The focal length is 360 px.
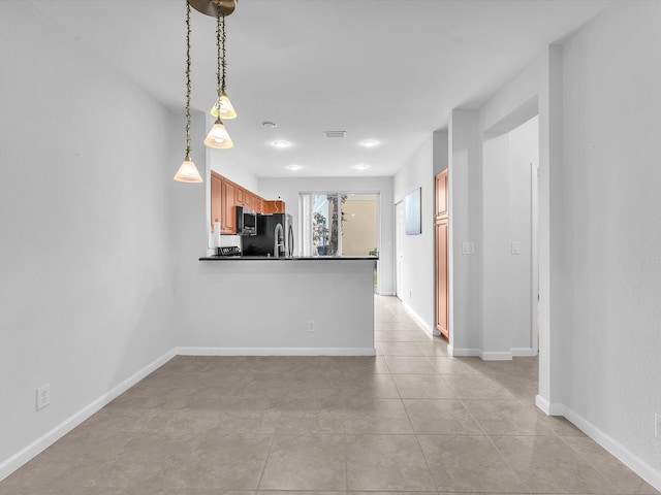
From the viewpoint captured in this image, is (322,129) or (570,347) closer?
(570,347)

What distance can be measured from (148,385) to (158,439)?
98cm

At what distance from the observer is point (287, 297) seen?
3.80m

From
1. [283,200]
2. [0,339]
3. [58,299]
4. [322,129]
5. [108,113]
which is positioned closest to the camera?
[0,339]

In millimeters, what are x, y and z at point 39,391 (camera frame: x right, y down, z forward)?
(-1661, 823, 2051)

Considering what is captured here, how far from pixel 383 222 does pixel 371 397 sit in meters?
5.12

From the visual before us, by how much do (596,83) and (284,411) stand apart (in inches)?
112

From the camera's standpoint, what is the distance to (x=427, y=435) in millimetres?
2170

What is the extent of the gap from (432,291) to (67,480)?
3.81 meters

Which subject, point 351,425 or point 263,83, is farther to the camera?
point 263,83

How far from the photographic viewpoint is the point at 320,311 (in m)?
3.79

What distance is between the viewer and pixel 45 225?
2.09 metres

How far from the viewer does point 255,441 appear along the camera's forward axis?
6.93 feet

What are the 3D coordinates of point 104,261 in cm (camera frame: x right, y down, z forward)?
(-165, 10, 263)

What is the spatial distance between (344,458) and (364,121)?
3222mm

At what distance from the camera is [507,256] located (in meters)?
3.58

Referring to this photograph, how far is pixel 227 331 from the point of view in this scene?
3.80 meters

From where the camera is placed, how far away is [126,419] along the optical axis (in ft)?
7.89

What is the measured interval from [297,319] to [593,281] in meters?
2.60

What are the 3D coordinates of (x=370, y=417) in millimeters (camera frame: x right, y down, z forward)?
(266, 1138, 2404)

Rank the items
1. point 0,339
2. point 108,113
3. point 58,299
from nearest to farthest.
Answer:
point 0,339 < point 58,299 < point 108,113

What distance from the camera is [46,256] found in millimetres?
2100
